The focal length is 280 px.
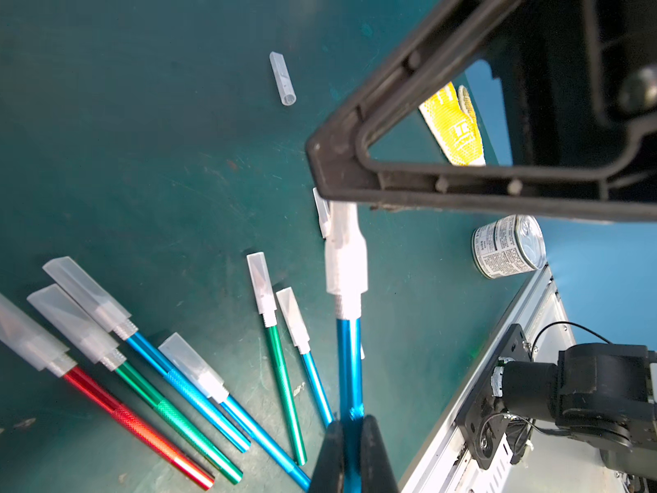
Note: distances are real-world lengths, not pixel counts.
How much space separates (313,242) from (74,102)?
0.157 meters

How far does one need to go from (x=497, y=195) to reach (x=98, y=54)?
0.227 meters

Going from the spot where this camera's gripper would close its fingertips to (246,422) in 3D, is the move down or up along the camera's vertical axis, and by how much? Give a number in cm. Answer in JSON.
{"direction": "down", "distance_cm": 4.8}

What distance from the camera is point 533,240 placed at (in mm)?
334

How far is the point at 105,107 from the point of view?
0.174m

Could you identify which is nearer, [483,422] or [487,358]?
[483,422]

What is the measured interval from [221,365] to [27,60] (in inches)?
7.19

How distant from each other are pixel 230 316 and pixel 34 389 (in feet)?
0.292

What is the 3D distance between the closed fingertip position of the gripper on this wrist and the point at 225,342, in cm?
11.5

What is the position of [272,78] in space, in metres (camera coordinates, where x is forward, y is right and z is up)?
(0.239, -0.045, 0.129)

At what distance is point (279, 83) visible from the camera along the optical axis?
0.780 feet

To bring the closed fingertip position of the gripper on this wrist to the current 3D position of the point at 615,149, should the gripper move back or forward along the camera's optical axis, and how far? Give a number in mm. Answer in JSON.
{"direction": "back", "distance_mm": 41}

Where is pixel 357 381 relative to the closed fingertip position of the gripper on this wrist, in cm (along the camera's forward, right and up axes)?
(-1.1, 0.1, 1.7)

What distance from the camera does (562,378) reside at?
0.267 metres

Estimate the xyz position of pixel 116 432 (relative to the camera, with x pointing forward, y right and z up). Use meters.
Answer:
(0.145, -0.108, -0.089)

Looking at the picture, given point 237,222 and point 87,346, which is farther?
point 237,222

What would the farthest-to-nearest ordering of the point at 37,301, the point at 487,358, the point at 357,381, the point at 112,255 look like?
1. the point at 487,358
2. the point at 112,255
3. the point at 37,301
4. the point at 357,381

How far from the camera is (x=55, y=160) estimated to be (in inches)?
6.20

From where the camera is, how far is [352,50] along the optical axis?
30.1cm

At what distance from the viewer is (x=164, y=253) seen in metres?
0.173

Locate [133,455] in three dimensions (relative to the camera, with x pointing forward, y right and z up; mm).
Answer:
(147, -101, -102)

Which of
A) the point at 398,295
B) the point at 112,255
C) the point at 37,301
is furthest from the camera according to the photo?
the point at 398,295

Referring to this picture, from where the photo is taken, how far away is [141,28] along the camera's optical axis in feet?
0.635

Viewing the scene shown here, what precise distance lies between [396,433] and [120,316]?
0.226 m

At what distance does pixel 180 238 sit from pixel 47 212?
0.190 ft

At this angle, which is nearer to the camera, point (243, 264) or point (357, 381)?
point (357, 381)

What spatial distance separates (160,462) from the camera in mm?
151
